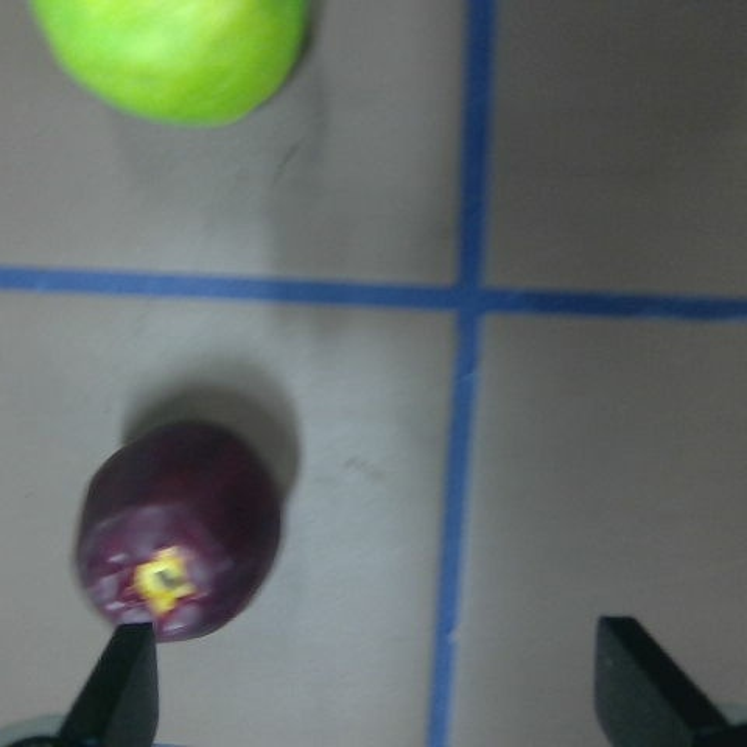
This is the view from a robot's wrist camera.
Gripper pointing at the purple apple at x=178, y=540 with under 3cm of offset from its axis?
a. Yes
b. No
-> b
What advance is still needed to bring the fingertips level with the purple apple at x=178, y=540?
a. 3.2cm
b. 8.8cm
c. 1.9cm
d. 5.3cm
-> b
